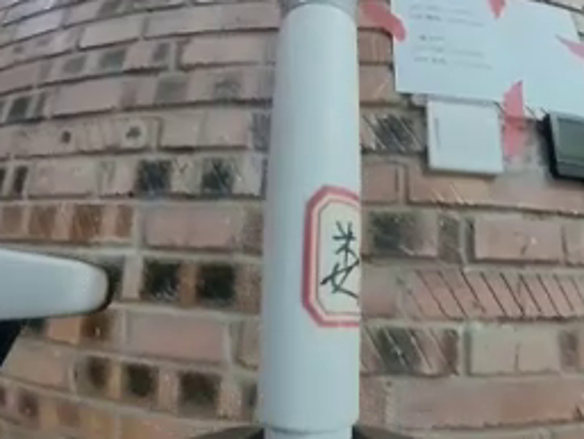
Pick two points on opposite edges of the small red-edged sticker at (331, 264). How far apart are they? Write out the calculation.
Physical size ≈ 3.6 cm
Edges: (331, 187), (331, 326)
Apparent size = 326 - 187 = 139 px
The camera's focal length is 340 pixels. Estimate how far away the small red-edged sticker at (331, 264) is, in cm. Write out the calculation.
Depth = focal length × physical size / apparent size = 340 × 3.6 / 139 = 8.8 cm
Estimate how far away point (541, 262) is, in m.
0.35
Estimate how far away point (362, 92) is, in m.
0.39
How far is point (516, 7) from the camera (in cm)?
39.8
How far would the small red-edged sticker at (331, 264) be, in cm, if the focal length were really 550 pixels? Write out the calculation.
Depth = focal length × physical size / apparent size = 550 × 3.6 / 139 = 14.2 cm
